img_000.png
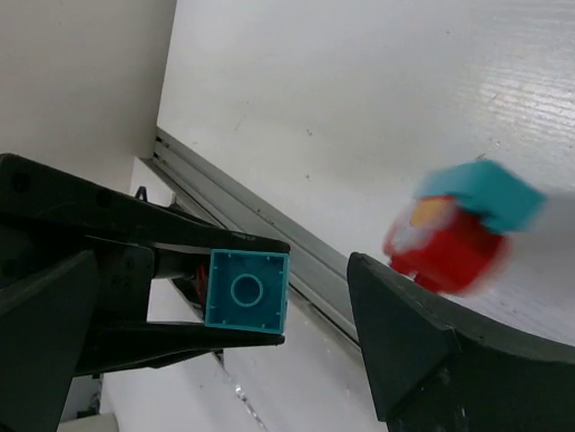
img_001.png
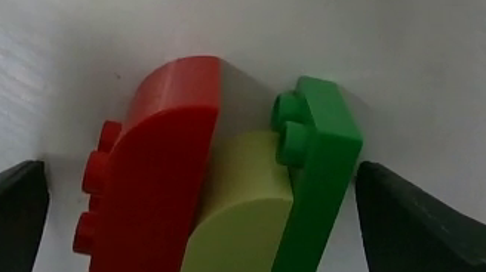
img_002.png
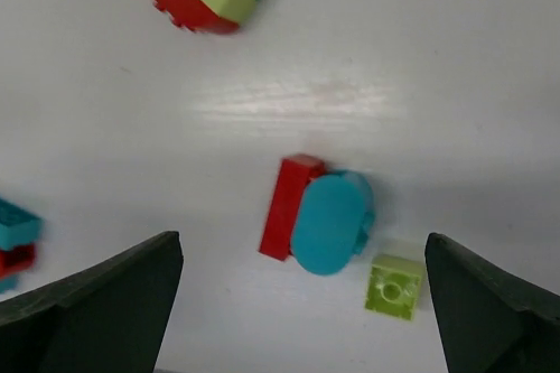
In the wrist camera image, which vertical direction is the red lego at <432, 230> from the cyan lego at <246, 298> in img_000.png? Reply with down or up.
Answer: up
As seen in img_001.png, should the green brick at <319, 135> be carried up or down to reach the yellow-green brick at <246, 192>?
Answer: down
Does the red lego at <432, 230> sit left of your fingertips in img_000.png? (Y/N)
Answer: N
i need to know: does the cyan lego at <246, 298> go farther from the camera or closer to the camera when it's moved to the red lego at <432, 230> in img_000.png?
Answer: farther
